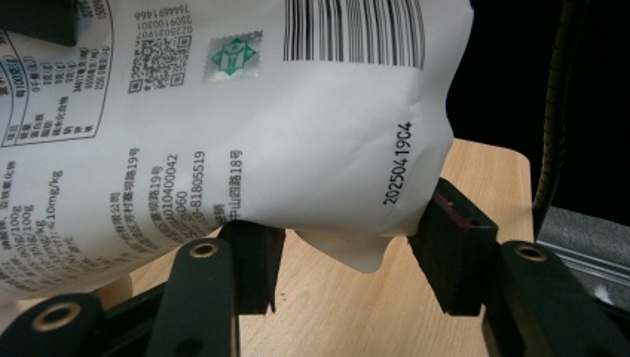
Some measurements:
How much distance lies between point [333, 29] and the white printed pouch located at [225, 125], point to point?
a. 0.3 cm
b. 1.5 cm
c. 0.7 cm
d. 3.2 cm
d
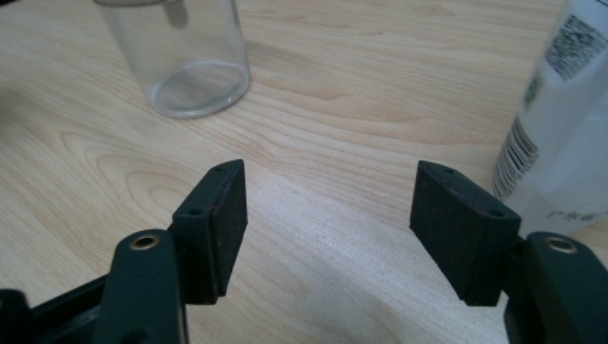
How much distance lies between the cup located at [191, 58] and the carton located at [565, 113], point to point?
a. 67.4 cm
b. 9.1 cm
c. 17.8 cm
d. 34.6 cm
c
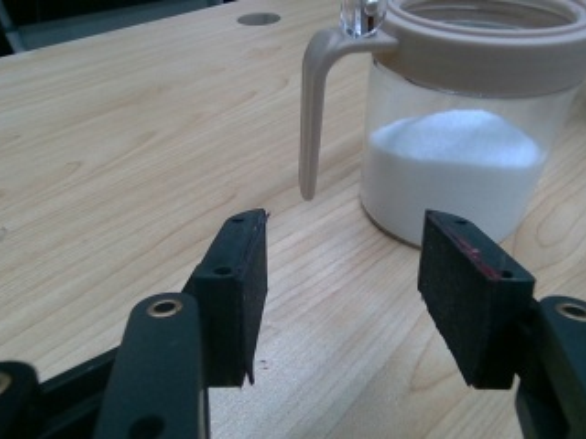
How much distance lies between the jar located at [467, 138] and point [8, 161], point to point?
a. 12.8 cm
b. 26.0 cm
b
